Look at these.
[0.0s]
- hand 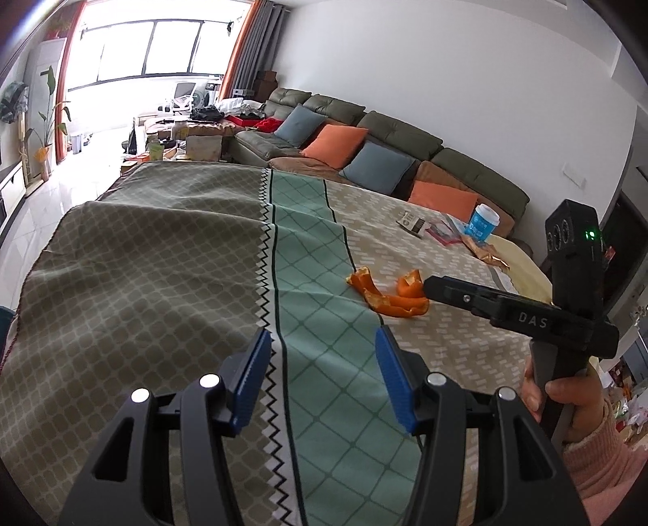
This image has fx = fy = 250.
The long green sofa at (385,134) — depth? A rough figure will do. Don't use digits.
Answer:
Sixty-five inches
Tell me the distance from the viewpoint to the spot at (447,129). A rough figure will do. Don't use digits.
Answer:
Fifty-eight inches
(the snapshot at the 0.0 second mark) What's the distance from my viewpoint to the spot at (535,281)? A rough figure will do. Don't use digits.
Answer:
Seventeen inches
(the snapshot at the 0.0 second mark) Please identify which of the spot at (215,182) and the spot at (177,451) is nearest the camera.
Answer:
The spot at (177,451)
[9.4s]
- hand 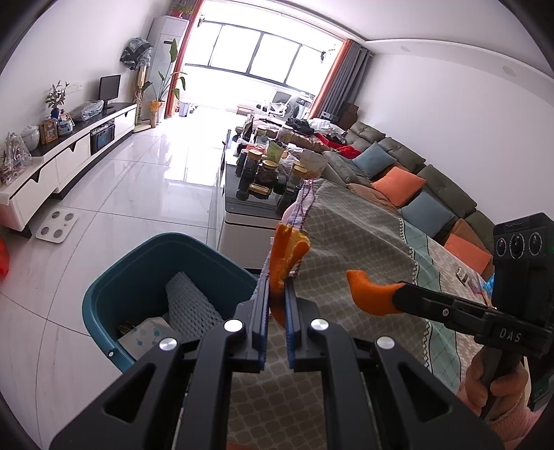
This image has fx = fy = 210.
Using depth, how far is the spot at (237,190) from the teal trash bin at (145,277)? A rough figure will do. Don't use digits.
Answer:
Thirty-two inches
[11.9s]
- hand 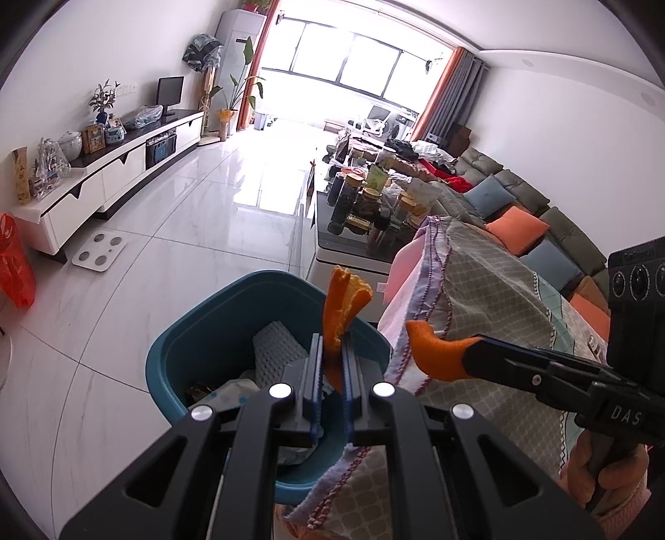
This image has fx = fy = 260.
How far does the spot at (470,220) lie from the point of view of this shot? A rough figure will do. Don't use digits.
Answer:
Sixty-seven inches
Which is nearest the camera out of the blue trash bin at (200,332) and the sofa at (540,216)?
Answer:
The blue trash bin
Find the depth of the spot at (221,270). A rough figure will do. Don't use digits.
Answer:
Forty-four inches
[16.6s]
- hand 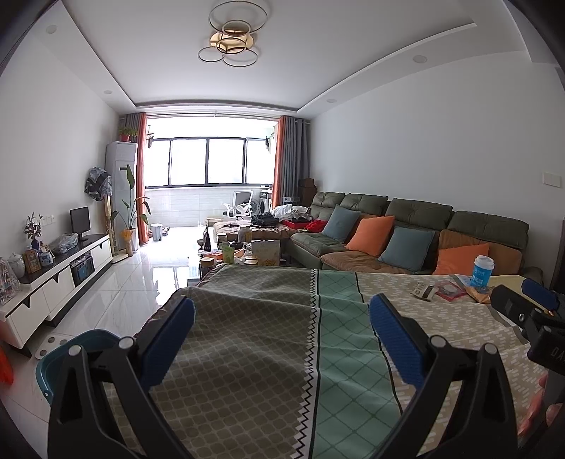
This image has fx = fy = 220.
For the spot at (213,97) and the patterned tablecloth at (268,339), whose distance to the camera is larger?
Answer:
The spot at (213,97)
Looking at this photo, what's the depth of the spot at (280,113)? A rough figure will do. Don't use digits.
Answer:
One hundred thirty-eight inches
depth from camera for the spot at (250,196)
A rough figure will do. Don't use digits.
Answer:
One hundred seventy-one inches
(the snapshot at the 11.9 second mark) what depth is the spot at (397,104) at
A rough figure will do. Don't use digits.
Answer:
One hundred fifty-four inches
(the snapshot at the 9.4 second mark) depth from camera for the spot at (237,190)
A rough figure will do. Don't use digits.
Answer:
Forty-one inches
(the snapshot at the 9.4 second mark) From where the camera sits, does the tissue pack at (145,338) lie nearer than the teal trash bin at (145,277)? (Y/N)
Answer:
Y
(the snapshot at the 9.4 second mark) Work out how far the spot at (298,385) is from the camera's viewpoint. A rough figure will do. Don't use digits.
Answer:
Five inches
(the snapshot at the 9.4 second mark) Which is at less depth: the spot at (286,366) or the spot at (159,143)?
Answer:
The spot at (286,366)
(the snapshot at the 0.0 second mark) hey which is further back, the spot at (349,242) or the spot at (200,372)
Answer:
The spot at (349,242)
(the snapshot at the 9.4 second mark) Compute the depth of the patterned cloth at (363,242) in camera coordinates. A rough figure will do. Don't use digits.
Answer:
Twelve inches
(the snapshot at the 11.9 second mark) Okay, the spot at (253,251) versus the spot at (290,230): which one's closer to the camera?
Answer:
The spot at (253,251)
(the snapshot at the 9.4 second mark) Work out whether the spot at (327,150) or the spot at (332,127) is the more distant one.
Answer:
The spot at (332,127)
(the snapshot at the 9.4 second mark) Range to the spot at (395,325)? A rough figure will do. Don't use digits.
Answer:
Eight inches
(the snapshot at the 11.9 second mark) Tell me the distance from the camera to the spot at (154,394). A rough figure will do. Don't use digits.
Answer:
Six inches
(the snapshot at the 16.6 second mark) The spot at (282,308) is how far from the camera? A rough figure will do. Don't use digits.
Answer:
Twelve inches
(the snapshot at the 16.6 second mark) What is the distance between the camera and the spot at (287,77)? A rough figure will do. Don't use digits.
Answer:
Ninety inches
